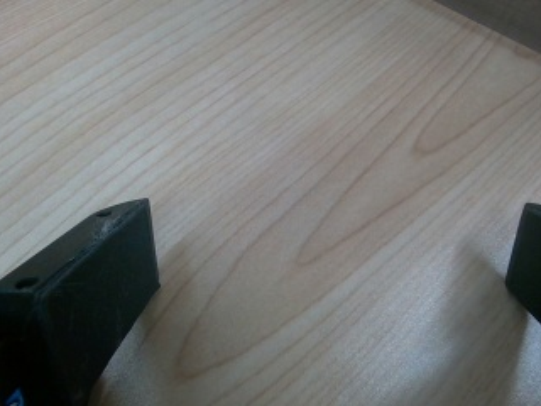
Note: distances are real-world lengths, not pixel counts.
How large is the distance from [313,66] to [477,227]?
7.5 centimetres

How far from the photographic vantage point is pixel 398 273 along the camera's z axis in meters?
0.096

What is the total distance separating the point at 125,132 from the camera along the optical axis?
119 millimetres

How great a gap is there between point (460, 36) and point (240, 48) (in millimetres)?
82

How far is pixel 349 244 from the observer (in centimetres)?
10.0

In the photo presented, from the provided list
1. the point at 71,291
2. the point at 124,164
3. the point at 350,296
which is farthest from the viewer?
the point at 124,164

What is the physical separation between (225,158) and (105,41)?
69 millimetres

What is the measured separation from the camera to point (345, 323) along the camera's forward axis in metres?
0.091

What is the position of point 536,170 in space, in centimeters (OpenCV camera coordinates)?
(8.3, -1.0, 10.7)

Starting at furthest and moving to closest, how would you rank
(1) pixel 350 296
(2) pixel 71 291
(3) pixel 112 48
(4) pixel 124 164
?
(3) pixel 112 48 > (4) pixel 124 164 > (1) pixel 350 296 > (2) pixel 71 291

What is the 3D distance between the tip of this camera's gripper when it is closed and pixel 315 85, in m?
0.048

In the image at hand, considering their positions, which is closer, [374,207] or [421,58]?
[374,207]

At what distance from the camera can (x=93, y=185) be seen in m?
0.112

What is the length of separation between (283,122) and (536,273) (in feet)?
0.262

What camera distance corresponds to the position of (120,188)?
111mm

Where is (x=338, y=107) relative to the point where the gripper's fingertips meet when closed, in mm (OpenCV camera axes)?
(4, -38, 8)

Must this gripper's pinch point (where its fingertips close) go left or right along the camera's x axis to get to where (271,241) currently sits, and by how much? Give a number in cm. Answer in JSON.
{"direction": "left", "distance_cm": 1.8}

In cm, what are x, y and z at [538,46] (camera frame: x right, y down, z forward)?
(9.9, -5.8, 12.7)

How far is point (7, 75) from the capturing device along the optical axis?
132mm

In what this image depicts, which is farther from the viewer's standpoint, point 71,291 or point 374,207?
point 374,207

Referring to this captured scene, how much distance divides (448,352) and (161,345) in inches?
2.79

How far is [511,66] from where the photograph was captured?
12.4 centimetres

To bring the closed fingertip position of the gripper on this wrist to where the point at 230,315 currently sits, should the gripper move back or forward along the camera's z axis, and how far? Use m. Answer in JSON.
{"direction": "back", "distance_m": 0.018}

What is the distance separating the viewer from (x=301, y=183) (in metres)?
0.108

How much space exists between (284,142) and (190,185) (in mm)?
32

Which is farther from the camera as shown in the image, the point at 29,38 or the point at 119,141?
the point at 29,38

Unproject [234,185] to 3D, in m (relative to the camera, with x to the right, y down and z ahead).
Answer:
(-0.010, -0.005, 0.109)
